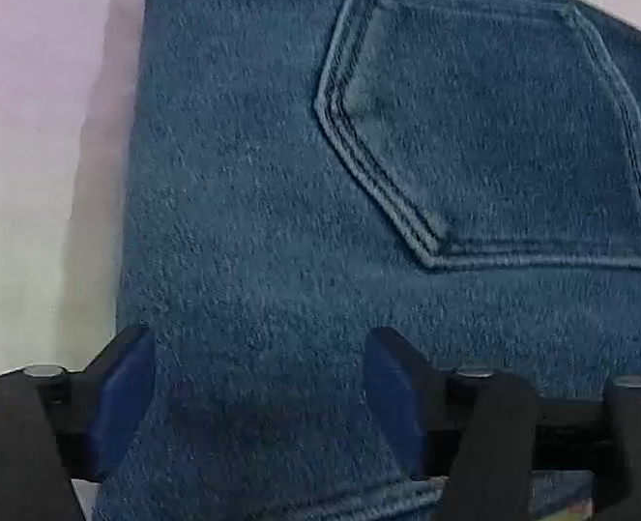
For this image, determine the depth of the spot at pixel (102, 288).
23.0 centimetres

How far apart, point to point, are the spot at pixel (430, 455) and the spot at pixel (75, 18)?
26.1 centimetres

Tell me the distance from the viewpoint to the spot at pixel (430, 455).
10.1 centimetres

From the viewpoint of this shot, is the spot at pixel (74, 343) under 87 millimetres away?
no

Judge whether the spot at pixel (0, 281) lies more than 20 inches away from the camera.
no

